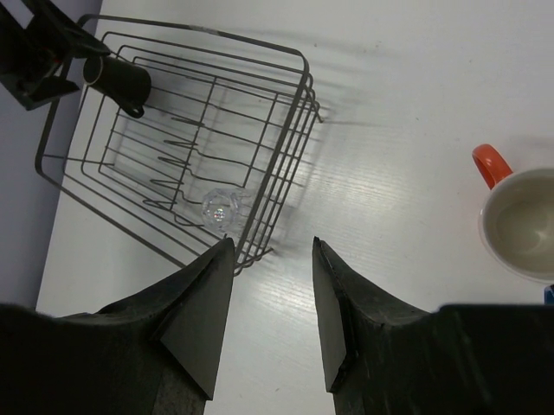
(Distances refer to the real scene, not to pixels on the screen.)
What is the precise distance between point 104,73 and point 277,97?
25.5cm

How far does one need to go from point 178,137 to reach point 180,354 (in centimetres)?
50.3

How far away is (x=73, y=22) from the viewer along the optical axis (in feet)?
1.383

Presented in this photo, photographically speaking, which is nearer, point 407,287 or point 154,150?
point 407,287

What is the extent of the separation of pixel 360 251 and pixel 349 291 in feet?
1.039

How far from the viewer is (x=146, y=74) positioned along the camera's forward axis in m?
0.545

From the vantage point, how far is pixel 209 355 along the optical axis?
10.5cm

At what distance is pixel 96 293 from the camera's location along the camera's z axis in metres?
0.604

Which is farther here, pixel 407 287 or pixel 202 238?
pixel 202 238

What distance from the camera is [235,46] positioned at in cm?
50.2

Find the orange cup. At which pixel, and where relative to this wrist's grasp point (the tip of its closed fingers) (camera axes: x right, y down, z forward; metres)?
(524, 220), offset (0.233, -0.004, 0.170)

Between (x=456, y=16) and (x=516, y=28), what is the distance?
0.195 ft

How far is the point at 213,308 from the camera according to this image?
10.8 centimetres

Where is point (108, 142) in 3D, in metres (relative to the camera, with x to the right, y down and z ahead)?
(-0.321, -0.117, 0.619)

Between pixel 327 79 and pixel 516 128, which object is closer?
pixel 516 128

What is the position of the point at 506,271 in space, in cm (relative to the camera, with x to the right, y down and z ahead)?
(21.6, 6.4, 32.6)

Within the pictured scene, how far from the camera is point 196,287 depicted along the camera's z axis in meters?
0.091

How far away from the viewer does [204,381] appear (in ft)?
0.325
